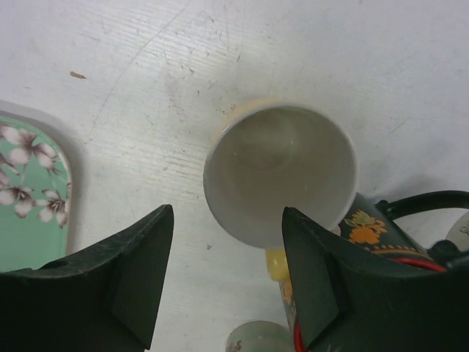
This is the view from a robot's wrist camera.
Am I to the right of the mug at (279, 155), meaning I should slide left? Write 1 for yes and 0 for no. 0
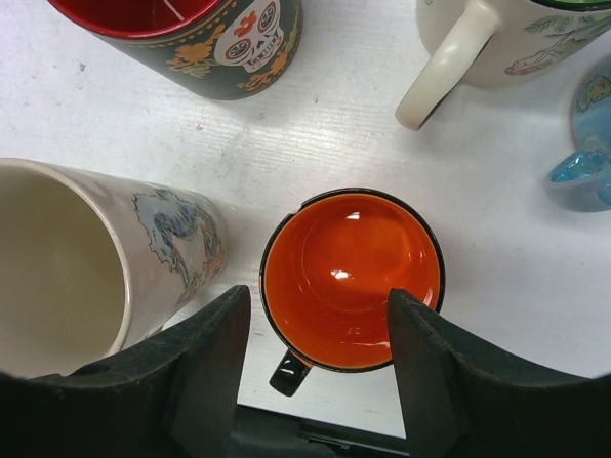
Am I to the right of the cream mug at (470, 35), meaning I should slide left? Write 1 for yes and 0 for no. 0
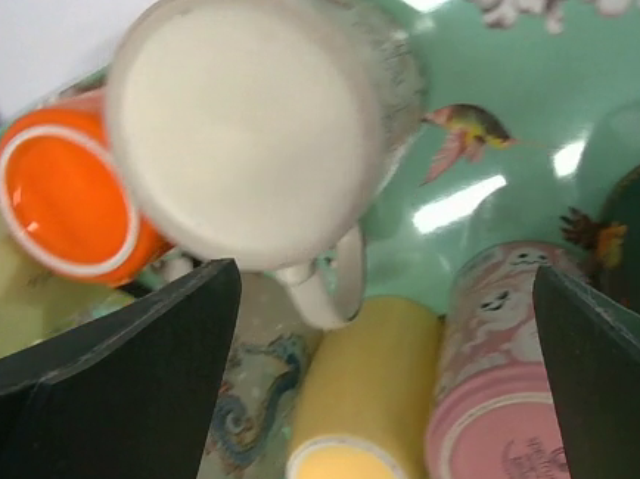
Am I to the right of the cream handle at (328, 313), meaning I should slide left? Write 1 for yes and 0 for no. 1
